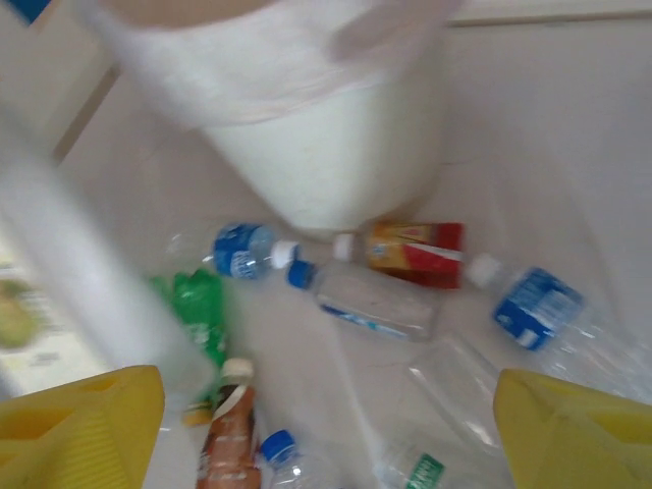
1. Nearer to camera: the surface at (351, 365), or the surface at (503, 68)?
The surface at (351, 365)
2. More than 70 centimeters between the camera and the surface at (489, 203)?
No
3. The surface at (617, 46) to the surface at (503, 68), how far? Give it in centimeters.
13.4 centimeters
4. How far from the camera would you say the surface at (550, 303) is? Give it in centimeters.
32.2 centimeters
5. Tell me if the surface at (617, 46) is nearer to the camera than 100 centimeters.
Yes
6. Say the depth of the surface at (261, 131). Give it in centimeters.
28.7 centimeters
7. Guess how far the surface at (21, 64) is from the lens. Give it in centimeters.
68.9 centimeters
